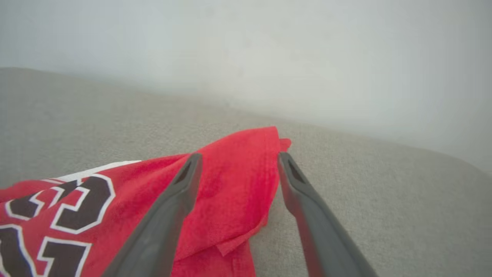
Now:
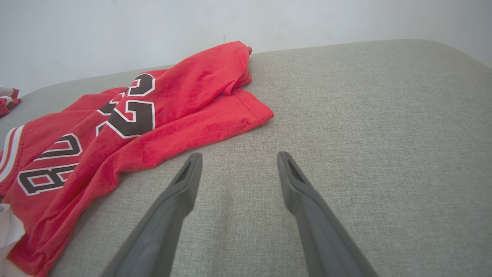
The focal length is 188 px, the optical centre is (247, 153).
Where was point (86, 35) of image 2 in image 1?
[72, 10]
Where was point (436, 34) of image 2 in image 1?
out of view
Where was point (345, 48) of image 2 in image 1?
[407, 163]
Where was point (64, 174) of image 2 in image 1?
out of view
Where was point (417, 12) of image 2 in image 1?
out of view
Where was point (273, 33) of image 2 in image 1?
[310, 76]
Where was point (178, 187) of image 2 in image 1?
on the gripper
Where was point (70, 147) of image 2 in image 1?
out of view
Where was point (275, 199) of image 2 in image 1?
out of view
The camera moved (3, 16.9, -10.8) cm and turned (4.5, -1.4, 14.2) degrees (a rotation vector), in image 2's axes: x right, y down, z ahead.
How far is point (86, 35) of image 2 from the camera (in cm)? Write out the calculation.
In image 1: (72, 10)
Lens distortion: too large to triangulate
Depth ≈ 54.4 cm
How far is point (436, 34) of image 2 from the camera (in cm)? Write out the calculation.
In image 1: out of view, so can't triangulate
Depth ≈ 45.7 cm
